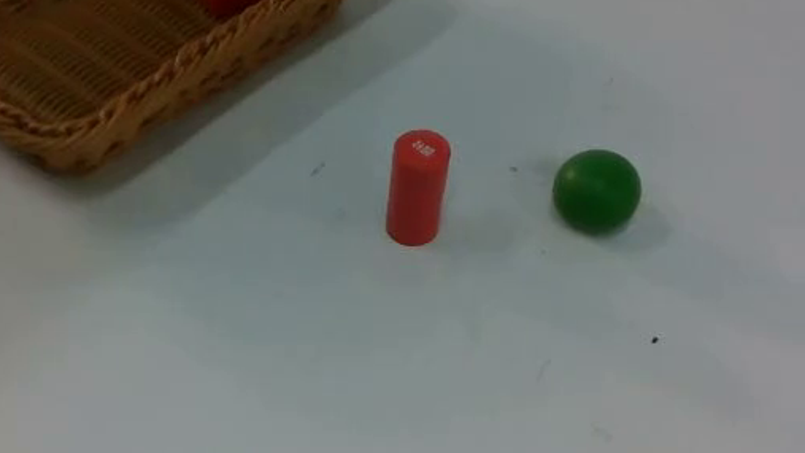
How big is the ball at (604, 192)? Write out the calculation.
Actual size ≈ 4.4 cm
Edge pixels: (553, 192), (640, 192)
Size in the image = 640 − 553 = 87 px
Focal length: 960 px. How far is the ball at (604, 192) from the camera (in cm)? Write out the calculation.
Distance from the camera = focal length × actual size / size in the image = 960 × 4.4 / 87 = 48.6 cm
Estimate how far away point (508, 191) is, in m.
0.555
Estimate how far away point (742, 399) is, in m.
0.464
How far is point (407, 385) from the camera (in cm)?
46.8
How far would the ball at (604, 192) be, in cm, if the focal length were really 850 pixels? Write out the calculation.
Distance from the camera = focal length × actual size / size in the image = 850 × 4.4 / 87 = 43.0 cm
